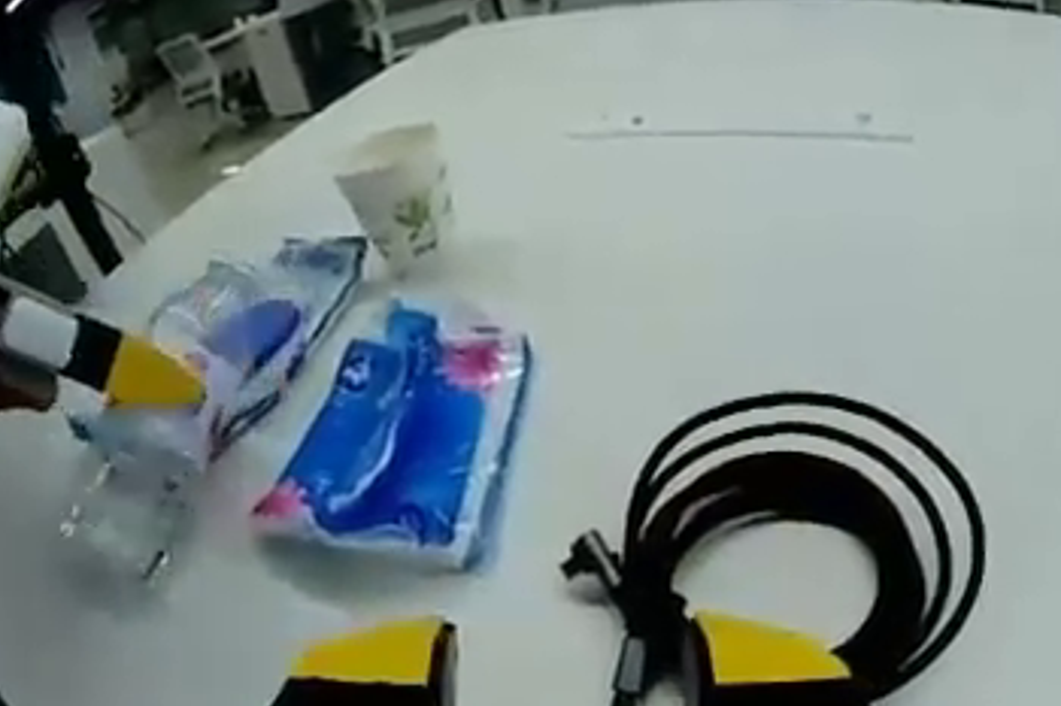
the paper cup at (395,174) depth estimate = 36.1 cm
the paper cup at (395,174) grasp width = 5.9 cm
